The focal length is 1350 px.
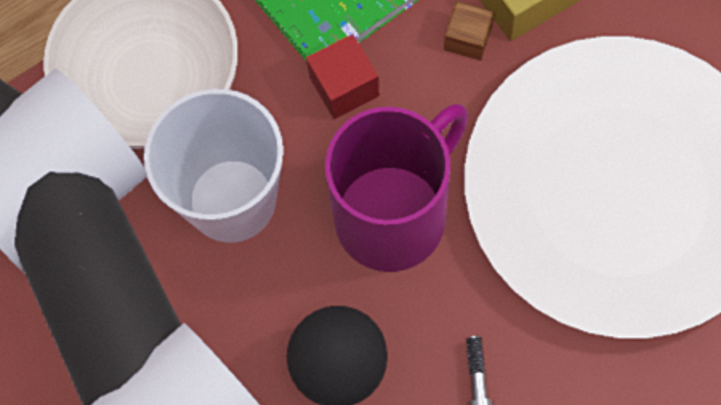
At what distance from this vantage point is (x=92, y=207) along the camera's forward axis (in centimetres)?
72.2

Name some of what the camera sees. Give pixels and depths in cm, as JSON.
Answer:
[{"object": "ball", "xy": [337, 356], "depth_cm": 86.5}, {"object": "block", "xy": [468, 31], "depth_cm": 97.1}]

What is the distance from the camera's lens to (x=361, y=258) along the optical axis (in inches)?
36.80

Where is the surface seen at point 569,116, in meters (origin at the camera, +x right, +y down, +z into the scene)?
(0.152, -0.063, 0.975)

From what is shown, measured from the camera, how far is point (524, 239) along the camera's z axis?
94.3 cm

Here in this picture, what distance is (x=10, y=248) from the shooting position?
73.2 centimetres

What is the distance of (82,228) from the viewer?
0.712m

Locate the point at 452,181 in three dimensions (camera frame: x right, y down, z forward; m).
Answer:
(0.066, -0.015, 0.967)

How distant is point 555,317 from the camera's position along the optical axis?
0.910 m

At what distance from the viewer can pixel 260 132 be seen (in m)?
0.911

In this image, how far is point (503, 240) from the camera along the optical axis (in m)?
0.935
